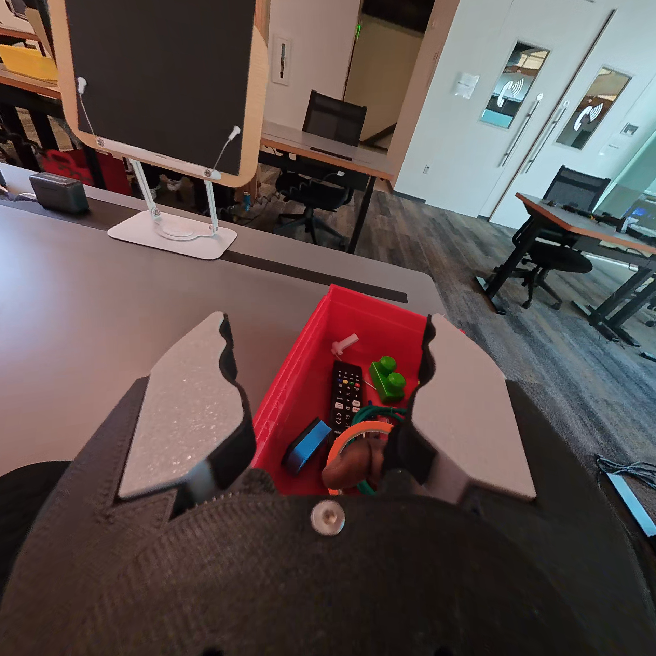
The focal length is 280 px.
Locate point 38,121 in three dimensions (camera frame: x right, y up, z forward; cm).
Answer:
(-189.8, 135.2, 180.2)

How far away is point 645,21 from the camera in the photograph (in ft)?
10.109

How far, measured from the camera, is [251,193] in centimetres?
270.3

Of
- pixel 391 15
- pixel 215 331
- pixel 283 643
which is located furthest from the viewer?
pixel 391 15

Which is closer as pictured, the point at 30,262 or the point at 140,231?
the point at 30,262

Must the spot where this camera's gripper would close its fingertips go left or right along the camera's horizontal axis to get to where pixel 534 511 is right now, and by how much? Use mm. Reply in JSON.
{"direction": "right", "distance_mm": 42}

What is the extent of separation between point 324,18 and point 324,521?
748.5 cm

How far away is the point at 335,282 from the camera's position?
24.87 inches

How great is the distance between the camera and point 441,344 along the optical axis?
0.332ft

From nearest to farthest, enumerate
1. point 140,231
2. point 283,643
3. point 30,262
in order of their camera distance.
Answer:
point 283,643 < point 30,262 < point 140,231

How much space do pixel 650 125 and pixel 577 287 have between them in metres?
2.750

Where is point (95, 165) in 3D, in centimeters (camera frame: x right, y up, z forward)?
(-120.8, 84.6, 143.0)

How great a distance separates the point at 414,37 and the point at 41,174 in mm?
6796

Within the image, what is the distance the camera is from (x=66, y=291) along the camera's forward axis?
420mm

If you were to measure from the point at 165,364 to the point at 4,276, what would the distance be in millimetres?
548

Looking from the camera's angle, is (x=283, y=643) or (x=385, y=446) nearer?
(x=283, y=643)

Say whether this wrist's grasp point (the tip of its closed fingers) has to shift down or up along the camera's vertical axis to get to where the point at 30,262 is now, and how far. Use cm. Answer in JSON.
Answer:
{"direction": "up", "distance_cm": 9.8}

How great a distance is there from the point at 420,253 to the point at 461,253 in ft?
2.039

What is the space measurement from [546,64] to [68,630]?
5384mm

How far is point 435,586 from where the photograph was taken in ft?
0.138

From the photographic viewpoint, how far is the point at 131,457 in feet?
0.207

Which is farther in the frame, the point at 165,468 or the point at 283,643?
the point at 165,468

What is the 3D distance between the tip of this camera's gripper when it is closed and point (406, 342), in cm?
32.0

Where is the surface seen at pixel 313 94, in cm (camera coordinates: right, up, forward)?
(-10.9, 175.0, 206.2)

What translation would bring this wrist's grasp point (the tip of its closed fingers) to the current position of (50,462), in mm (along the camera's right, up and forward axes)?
(-249, -129, 102)

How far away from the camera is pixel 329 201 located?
6.579 ft

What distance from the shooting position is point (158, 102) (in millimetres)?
464
